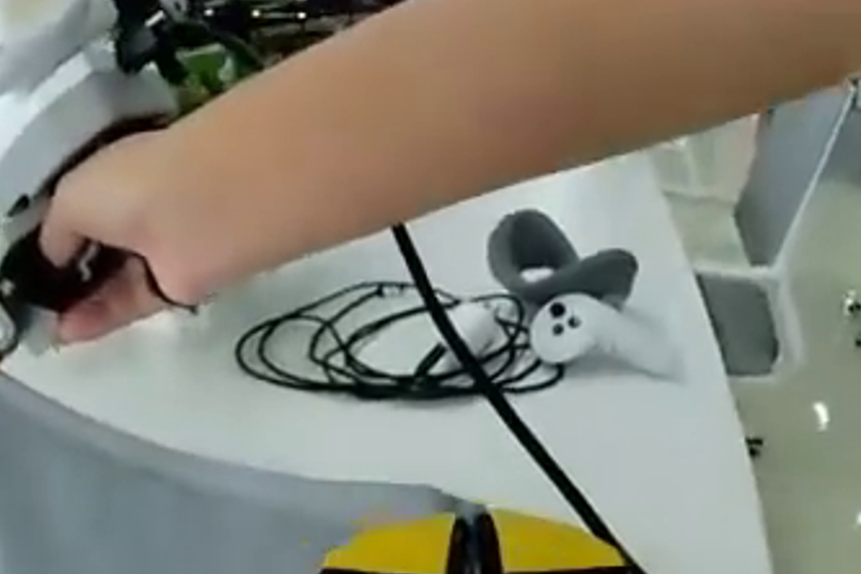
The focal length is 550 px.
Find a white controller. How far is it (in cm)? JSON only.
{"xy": [575, 327], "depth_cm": 46.6}
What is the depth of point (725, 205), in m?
1.370
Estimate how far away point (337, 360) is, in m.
0.487
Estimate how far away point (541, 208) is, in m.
0.974
